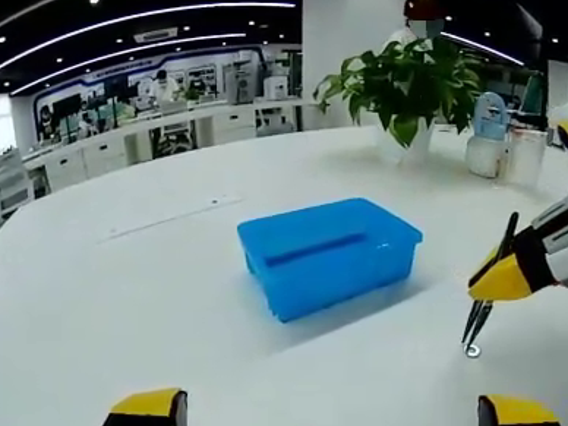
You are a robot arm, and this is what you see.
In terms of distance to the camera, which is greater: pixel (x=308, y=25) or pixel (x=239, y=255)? pixel (x=308, y=25)
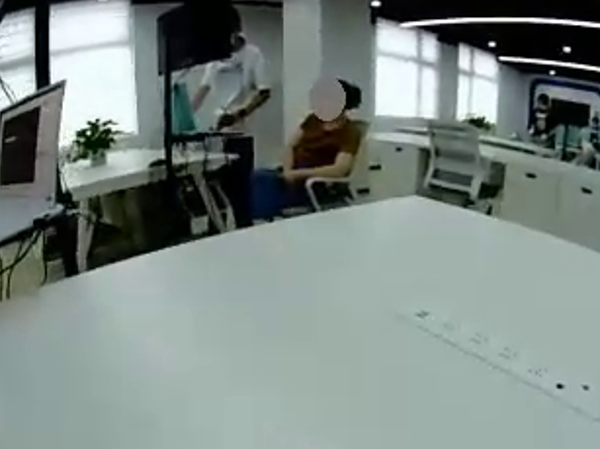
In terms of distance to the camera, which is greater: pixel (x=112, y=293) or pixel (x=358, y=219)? pixel (x=358, y=219)
